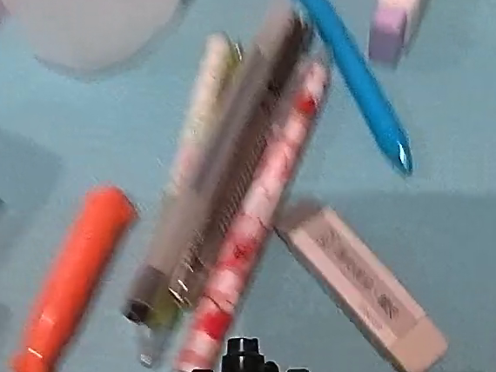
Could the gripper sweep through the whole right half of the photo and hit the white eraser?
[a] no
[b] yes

[b] yes

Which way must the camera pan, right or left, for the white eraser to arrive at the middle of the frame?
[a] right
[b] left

[a] right

